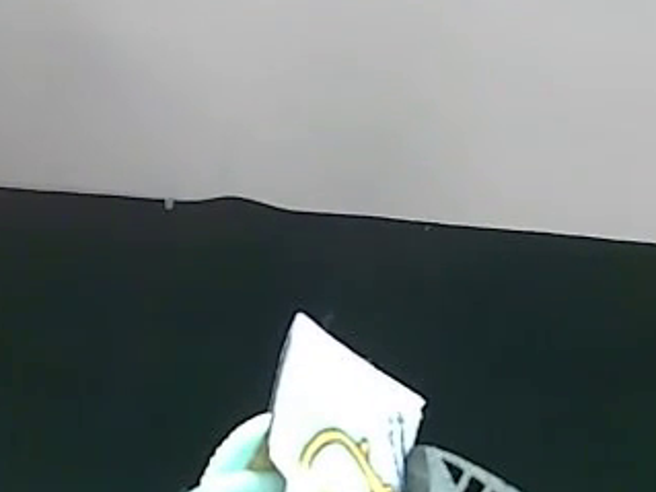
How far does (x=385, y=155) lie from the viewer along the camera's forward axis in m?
0.62

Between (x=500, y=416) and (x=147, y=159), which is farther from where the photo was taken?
(x=147, y=159)

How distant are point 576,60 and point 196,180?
0.992ft

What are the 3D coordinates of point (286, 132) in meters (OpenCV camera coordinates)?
(-0.027, -0.075, 0.640)

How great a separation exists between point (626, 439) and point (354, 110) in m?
0.27

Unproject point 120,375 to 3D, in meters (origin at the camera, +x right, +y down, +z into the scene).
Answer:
(-0.128, 0.081, 0.593)

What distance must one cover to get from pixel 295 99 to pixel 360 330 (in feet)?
0.52

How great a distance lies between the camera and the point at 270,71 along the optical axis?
2.007 ft

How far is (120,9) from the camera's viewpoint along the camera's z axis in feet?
2.06

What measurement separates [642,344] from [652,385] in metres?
0.03

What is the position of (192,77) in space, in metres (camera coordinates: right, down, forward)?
(-0.088, -0.110, 0.641)

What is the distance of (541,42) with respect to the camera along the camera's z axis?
521 millimetres

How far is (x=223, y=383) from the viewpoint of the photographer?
22.39 inches

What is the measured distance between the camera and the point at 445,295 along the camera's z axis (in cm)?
58.7

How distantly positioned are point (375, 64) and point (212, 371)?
0.694 ft

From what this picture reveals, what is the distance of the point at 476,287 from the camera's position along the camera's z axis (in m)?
0.59

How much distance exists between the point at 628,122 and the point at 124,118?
353 mm

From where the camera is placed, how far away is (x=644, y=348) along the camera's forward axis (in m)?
0.52

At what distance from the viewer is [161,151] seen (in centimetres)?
69.7
